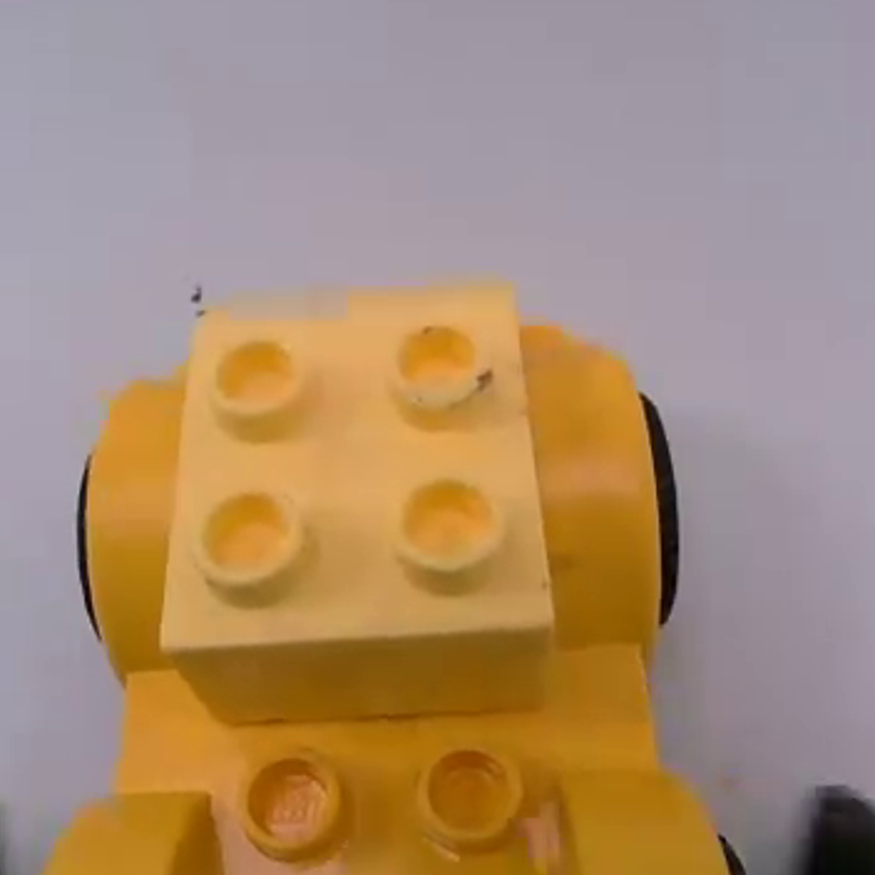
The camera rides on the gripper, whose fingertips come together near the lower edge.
Getting the TCP in line with the black wheel at pixel (667, 523) takes 3 centimetres right and 3 centimetres up.
The black wheel at pixel (667, 523) has a depth from the camera of 10 centimetres.
To point right at the block at pixel (356, 555), I need to shift 0 centimetres left and 3 centimetres up.
